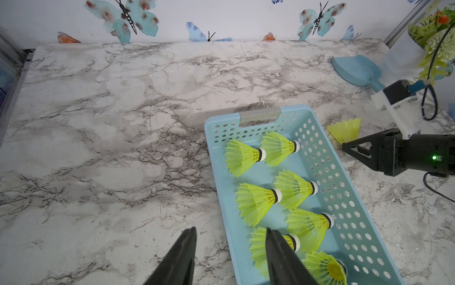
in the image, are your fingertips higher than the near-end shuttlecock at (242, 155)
No.
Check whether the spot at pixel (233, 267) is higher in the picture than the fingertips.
No.
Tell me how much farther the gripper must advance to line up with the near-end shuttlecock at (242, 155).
Roughly 19.0 cm.
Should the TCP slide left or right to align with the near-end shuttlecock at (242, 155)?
Right.
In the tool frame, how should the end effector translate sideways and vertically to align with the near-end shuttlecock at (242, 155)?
Right by 2.4 cm; down by 6.0 cm.
